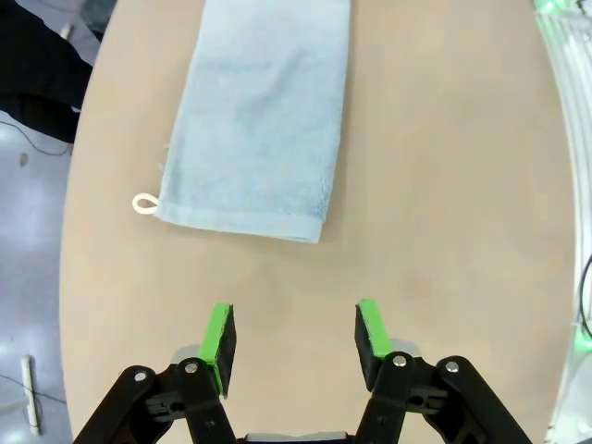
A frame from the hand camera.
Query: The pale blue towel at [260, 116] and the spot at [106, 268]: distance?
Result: Approximately 231 millimetres.
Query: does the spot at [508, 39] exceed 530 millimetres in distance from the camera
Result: nope
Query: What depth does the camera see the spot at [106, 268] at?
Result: 325 millimetres, roughly.
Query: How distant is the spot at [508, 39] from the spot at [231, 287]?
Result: Looks like 431 millimetres.
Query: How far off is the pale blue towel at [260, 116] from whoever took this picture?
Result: Roughly 319 millimetres from the viewpoint.
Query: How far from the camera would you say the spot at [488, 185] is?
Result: Estimated at 294 millimetres.
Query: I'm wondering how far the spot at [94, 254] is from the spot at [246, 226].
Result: I get 182 millimetres.
